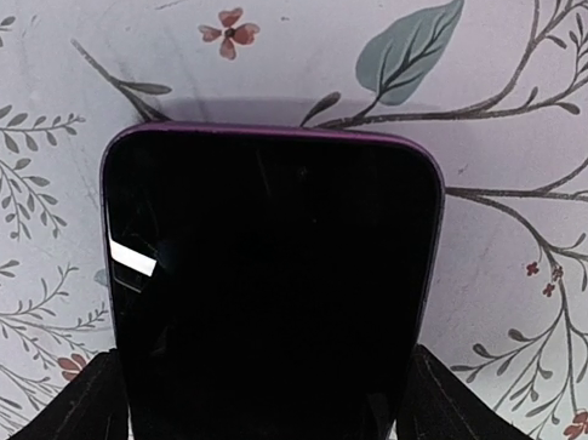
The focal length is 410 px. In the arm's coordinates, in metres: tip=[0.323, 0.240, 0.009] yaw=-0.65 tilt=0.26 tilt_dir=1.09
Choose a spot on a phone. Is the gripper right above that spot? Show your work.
Phone: at (272, 251)
Where the gripper would land: (262, 374)
Gap right in the picture: about 0.003 m
Gap up in the picture: about 0.036 m
Picture right, in the arm's axes = (cos(yaw), sin(yaw)) = (cos(-0.65), sin(-0.65)) = (0.796, -0.605)
Picture up, in the arm's axes = (-sin(yaw), cos(yaw)) = (0.605, 0.796)
Move = gap right * picture right + gap up * picture up = 0.003 * (0.796, -0.605) + 0.036 * (0.605, 0.796) = (0.024, 0.027) m
Goal = tip + move = (0.323, 0.240) + (0.024, 0.027) = (0.347, 0.267) m
Length of the move = sqrt(0.024^2 + 0.027^2) = 0.036 m
Lined up (within 0.02 m)? 0.036 >= 0.02, so no
